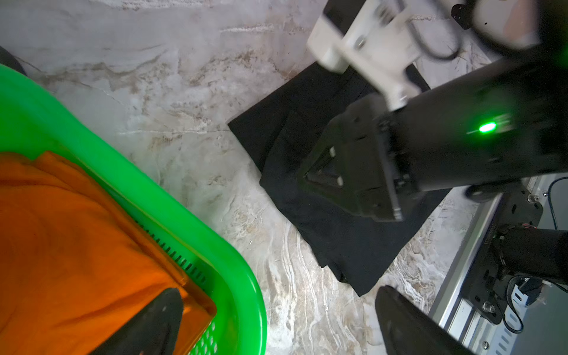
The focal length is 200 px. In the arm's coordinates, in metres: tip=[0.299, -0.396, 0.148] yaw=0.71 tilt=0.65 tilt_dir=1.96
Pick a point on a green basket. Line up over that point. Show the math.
Green basket: pixel (231, 284)
Where the gripper would land: (253, 249)
Error right in the picture ≈ -0.023 m
Error up in the picture ≈ -0.013 m
Picture right, in the arm's axes = (cos(yaw), sin(yaw)) = (cos(0.71), sin(0.71)) = (0.758, 0.652)
Picture up, in the arm's axes = (-sin(yaw), cos(yaw)) = (-0.652, 0.758)
Move = error right × picture right + error up × picture up = -0.023 × (0.758, 0.652) + (-0.013) × (-0.652, 0.758) = (-0.009, -0.025) m
Target = tip + move = (0.299, -0.396) + (-0.009, -0.025) = (0.290, -0.421) m
Distance to move = √((-0.009)² + (-0.025)²) = 0.027 m
Lined up before the move (within 0.02 m)? 0.027 ≥ 0.02, so no
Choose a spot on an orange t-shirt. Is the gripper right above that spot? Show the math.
Orange t-shirt: pixel (85, 269)
Where the gripper would land: (253, 249)
Error right in the picture ≈ -0.144 m
Error up in the picture ≈ -0.006 m
Picture right, in the arm's axes = (cos(yaw), sin(yaw)) = (cos(0.71), sin(0.71)) = (0.758, 0.652)
Picture up, in the arm's axes = (-sin(yaw), cos(yaw)) = (-0.652, 0.758)
Move = error right × picture right + error up × picture up = -0.144 × (0.758, 0.652) + (-0.006) × (-0.652, 0.758) = (-0.105, -0.098) m
Target = tip + move = (0.299, -0.396) + (-0.105, -0.098) = (0.194, -0.494) m
Distance to move = √((-0.105)² + (-0.098)²) = 0.144 m
Lined up (within 0.02 m)? 0.144 ≥ 0.02, so no
